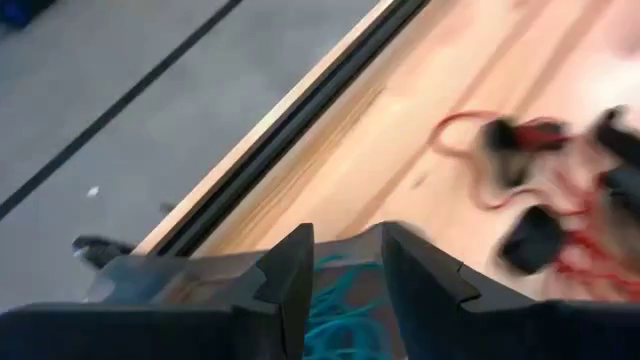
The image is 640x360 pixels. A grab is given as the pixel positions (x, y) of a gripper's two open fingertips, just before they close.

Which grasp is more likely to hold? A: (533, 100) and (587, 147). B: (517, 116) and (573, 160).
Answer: B

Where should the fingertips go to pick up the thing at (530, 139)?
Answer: [[498, 111], [552, 164]]

